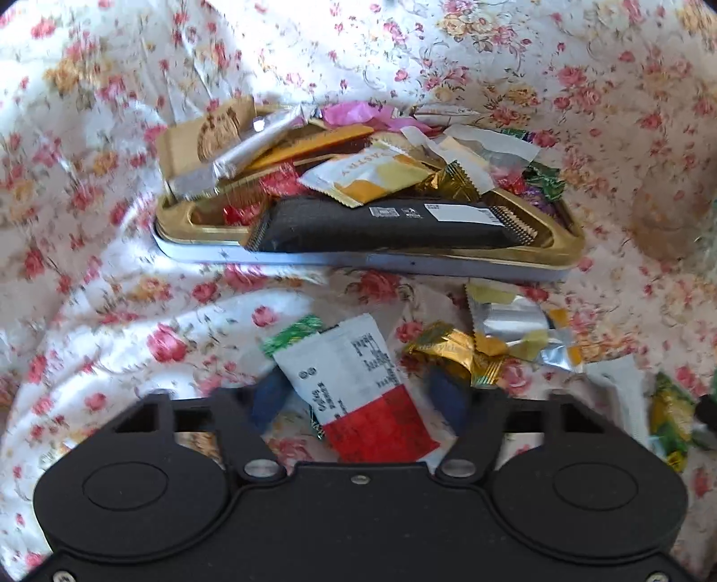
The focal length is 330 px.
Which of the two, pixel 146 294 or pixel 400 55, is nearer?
pixel 146 294

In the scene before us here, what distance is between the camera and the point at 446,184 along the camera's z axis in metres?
0.195

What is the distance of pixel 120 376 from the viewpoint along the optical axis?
14.3 centimetres

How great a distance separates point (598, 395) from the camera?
0.515 ft

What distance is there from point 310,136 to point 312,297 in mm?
123

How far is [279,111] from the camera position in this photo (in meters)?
0.259

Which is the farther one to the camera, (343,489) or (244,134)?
(244,134)

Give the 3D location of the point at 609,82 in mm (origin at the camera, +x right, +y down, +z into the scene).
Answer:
(231, -197, 200)

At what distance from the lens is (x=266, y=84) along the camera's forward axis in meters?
0.287

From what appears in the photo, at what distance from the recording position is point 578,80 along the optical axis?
217 millimetres

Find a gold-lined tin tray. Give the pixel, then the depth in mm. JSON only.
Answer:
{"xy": [566, 244], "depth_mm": 185}

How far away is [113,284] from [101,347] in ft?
0.167

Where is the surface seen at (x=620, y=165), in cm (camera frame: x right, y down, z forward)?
(29.9, -14.7, 28.0)

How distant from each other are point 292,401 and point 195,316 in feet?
0.242

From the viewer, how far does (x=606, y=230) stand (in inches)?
10.19

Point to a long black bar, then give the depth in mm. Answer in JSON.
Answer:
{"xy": [381, 224], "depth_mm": 154}

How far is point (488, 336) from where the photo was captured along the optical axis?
16.4cm

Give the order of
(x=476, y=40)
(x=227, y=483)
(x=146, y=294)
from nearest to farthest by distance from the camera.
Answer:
(x=227, y=483)
(x=146, y=294)
(x=476, y=40)

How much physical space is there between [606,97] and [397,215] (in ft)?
0.904
